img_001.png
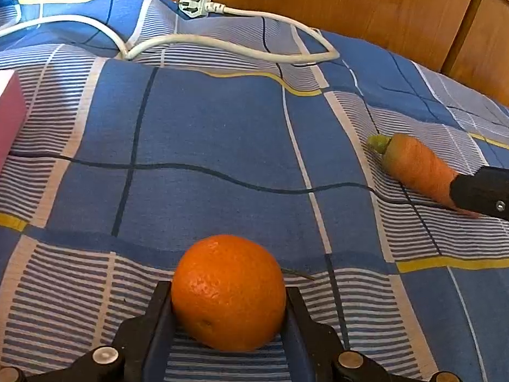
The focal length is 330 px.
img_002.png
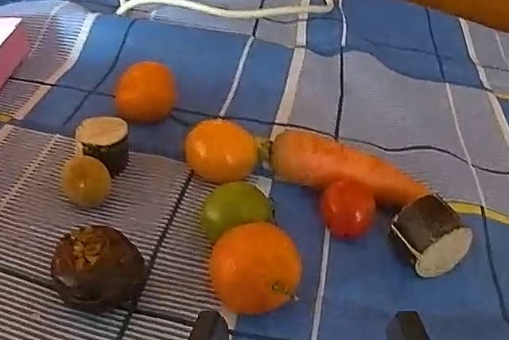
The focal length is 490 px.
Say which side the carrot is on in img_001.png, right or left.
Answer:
right
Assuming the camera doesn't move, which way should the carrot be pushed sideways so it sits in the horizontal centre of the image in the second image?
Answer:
left
